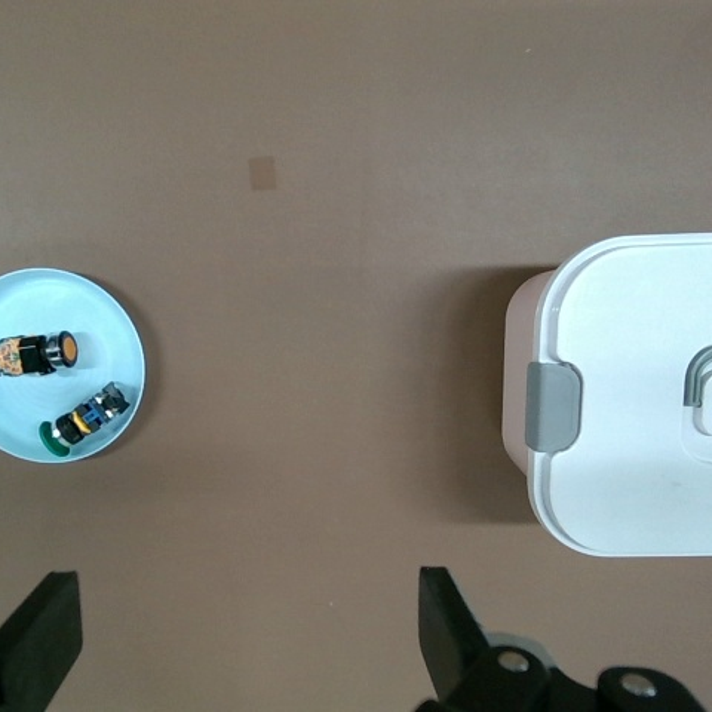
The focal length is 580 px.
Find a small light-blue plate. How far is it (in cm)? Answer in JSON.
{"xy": [3, 295], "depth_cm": 54.1}
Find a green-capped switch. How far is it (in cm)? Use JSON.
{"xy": [83, 420], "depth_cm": 52.4}
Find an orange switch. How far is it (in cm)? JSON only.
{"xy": [31, 353], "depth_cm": 52.0}
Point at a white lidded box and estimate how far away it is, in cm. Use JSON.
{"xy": [656, 386], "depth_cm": 40.7}
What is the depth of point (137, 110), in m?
0.52
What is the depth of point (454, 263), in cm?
54.5
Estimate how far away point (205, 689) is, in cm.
60.4
